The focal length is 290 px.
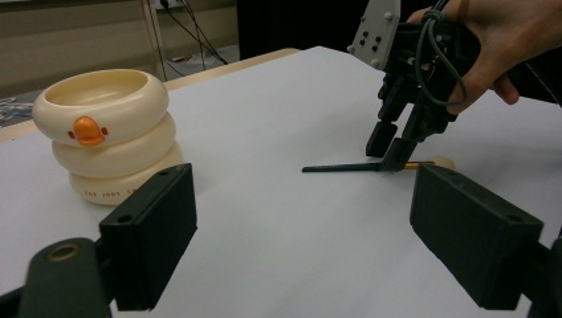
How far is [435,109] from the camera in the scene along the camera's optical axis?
23.9 cm

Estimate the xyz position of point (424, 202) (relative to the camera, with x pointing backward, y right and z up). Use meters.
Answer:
(-0.094, 0.047, -0.014)

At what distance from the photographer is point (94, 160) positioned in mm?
225

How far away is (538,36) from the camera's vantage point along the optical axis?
19.7 centimetres

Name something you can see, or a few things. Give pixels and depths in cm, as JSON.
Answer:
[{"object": "brush", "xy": [345, 167], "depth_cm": 30.6}, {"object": "holder", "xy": [105, 133], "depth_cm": 21.2}]

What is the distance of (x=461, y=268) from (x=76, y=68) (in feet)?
5.74

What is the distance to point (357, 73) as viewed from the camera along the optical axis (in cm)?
55.2

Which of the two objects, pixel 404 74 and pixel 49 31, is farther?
pixel 49 31

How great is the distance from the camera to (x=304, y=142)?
35.1cm

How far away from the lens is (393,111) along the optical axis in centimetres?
29.7

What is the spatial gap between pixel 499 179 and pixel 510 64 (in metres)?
0.14

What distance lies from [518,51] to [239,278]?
10.00 inches

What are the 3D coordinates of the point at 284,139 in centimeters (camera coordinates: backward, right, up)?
(-35.6, 0.4, 2.4)

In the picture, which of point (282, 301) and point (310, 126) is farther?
point (310, 126)

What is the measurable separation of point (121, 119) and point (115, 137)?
0.01m

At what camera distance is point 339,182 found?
29.3 cm

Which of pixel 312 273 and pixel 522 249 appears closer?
pixel 522 249

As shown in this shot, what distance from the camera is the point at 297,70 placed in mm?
558
